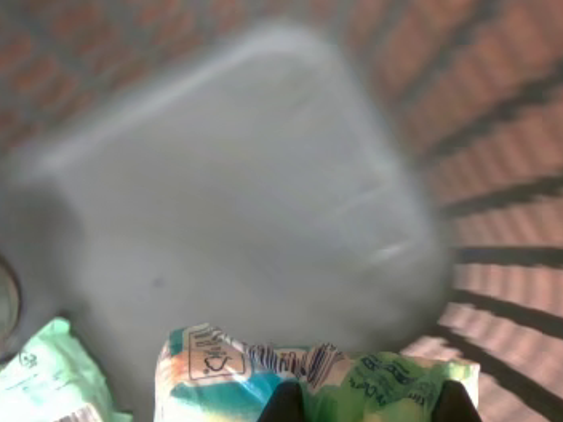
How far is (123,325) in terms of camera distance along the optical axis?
1.101 ft

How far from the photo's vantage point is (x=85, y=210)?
34.0 centimetres

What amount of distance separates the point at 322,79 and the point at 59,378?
23.8 centimetres

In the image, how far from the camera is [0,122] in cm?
30.0

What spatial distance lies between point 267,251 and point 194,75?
0.119m

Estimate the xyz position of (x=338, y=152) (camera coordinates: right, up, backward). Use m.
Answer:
(0.037, 0.037, -0.334)

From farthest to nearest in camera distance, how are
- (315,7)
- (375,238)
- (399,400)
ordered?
(375,238)
(315,7)
(399,400)

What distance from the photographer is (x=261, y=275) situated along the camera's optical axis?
1.092 ft

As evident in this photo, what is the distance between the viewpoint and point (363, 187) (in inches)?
13.10

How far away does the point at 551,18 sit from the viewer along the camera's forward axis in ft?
0.505

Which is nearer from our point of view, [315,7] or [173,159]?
[315,7]

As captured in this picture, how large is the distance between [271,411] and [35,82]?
258 mm

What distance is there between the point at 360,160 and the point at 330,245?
5.8 centimetres

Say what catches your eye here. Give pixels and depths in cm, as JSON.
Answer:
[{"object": "green-and-white packet", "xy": [362, 378], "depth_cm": 8.3}]

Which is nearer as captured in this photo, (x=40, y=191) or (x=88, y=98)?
(x=88, y=98)

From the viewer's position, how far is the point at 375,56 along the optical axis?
29.4 centimetres

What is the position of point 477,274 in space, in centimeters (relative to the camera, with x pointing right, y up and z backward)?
(11.8, -3.8, -30.0)

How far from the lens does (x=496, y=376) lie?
0.228 m
